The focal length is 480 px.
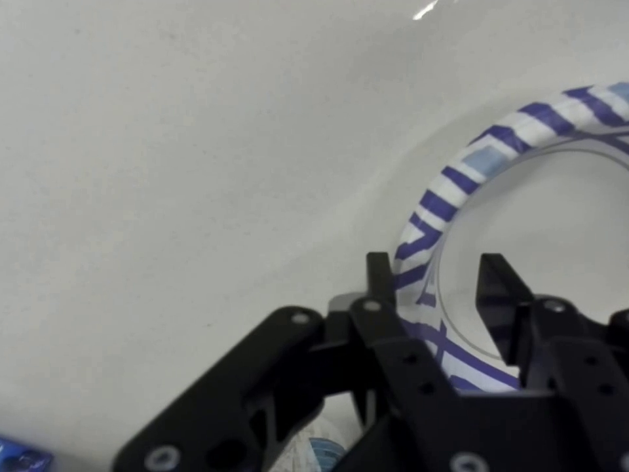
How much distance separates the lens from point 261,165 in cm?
19.1

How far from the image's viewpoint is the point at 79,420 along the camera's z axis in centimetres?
23.4

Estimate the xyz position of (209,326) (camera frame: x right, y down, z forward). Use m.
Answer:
(-0.046, 0.040, 0.216)

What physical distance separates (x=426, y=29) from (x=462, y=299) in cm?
11.1

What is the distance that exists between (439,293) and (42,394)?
0.608 ft

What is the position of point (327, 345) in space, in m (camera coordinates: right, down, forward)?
(0.003, 0.027, 0.118)

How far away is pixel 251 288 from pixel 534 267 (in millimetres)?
124

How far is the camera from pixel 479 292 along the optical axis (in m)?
0.174

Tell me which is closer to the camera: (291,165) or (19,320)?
(291,165)

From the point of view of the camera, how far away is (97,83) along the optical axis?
0.590 ft

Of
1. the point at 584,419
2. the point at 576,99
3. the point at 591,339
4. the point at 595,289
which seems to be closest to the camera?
the point at 584,419

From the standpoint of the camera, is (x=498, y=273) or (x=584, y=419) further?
(x=498, y=273)

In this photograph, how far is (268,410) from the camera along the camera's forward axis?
0.336 ft

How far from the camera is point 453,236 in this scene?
0.653 ft

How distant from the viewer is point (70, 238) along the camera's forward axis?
0.201 meters

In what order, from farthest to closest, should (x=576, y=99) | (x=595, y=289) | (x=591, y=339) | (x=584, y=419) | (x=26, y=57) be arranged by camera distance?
(x=595, y=289)
(x=26, y=57)
(x=576, y=99)
(x=591, y=339)
(x=584, y=419)

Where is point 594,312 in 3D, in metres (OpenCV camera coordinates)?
(0.130, 0.035, 0.215)

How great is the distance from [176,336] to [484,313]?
13.3 cm

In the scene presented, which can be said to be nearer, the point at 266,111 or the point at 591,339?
the point at 591,339

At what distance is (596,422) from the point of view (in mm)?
75

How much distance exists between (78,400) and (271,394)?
168 millimetres

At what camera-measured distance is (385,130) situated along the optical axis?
0.612ft

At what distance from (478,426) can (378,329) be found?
0.037 meters
